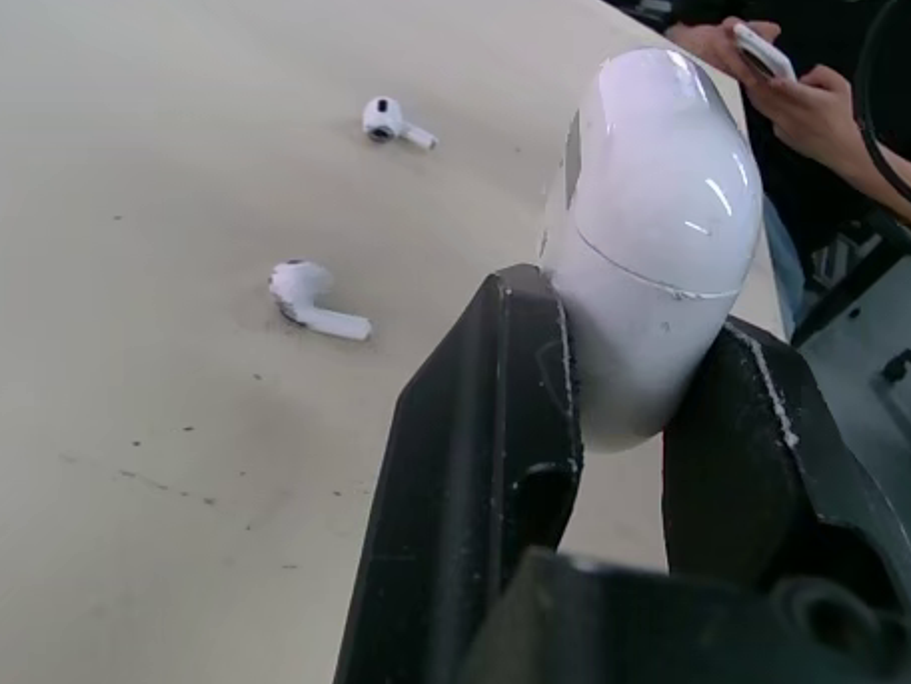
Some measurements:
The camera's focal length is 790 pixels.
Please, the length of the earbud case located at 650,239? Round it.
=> It comes to about 4 centimetres.
